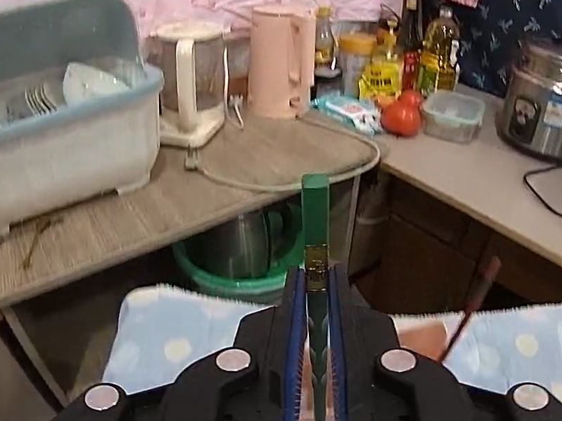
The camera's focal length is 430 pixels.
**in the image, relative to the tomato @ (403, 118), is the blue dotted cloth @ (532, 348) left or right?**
right

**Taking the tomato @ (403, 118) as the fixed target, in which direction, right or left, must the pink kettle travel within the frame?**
right

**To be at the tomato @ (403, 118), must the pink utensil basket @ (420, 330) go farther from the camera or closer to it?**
farther

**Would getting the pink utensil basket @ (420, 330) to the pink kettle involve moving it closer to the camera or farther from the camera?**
farther

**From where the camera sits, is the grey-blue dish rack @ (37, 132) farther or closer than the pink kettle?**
closer

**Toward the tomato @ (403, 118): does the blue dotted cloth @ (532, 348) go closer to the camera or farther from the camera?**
farther

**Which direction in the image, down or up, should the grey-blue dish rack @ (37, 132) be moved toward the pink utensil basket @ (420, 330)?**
down

